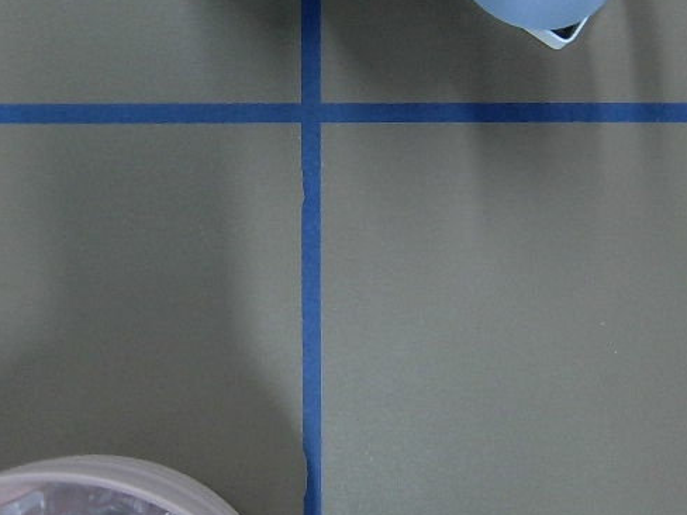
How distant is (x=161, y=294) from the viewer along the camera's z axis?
35.1 cm

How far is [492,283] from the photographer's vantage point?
13.70 inches

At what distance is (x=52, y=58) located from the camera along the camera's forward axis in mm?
342

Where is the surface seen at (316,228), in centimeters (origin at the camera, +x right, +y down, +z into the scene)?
(-1.5, -1.5, 34.7)

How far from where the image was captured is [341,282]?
34.9cm

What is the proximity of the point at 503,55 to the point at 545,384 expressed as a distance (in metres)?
0.178

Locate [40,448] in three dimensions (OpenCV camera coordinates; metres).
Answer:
(-0.165, 0.104, 0.359)

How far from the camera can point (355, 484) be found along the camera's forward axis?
357 millimetres

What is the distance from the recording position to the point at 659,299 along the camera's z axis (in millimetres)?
347

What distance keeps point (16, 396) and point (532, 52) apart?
13.04 inches

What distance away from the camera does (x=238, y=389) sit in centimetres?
35.4

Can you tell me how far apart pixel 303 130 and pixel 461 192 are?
9.0 centimetres

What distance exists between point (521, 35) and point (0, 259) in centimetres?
29.9

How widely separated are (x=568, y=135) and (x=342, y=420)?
194 millimetres

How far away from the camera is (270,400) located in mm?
355

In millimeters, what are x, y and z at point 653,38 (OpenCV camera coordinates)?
(162, -115, 337)

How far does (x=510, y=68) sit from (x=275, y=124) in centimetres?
12.7

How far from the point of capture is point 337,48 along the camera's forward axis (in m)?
0.340
